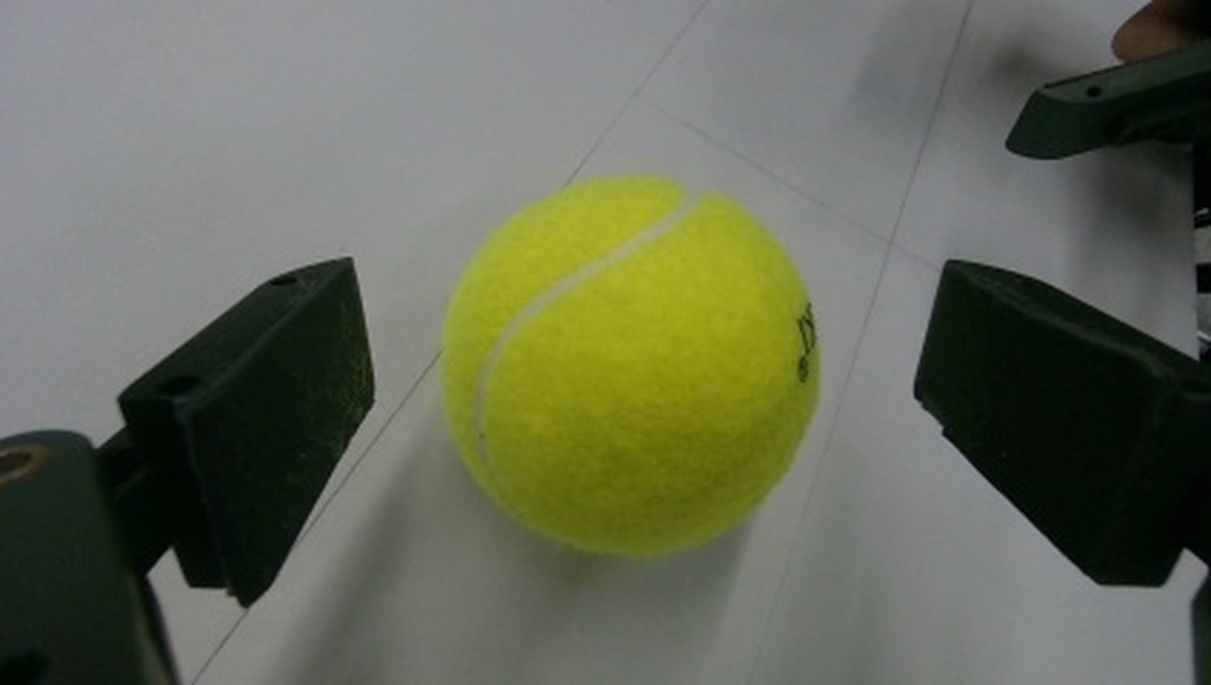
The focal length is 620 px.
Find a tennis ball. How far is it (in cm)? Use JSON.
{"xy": [632, 358], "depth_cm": 8.1}
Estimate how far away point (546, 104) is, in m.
0.181
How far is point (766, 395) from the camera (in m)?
0.086
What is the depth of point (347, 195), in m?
0.151
